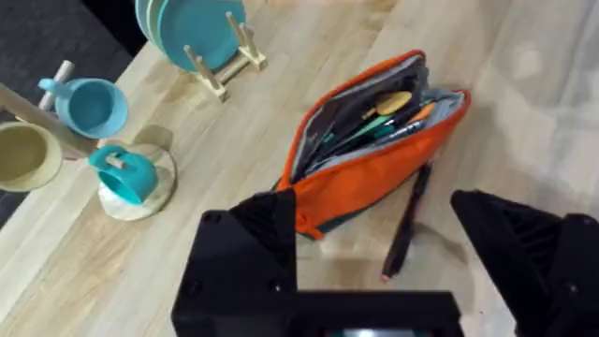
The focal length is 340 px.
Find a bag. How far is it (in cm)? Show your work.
Location: (340, 183)
Opposite edges: (330, 91), (399, 184)
Size in the image = √((399 - 330)² + (184 - 91)²) = 116 px
True size ≈ 11.4 cm
Depth = focal length · true size / size in the image = 340 · 11.4 / 116 = 33.4 cm
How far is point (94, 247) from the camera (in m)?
0.410
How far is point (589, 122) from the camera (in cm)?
37.2
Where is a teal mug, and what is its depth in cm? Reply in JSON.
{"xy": [132, 181], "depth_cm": 34.1}
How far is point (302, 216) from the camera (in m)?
0.316
